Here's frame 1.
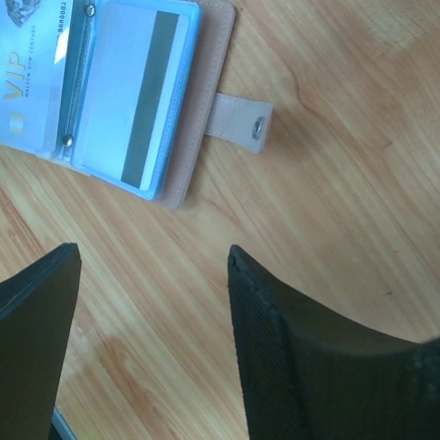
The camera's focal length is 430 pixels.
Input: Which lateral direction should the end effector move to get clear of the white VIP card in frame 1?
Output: Right.
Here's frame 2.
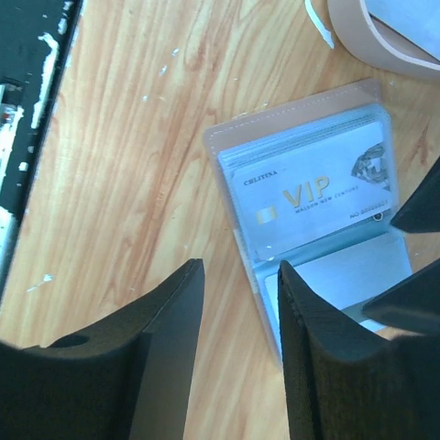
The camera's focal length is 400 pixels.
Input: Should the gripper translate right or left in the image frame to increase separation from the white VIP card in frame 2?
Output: Left.
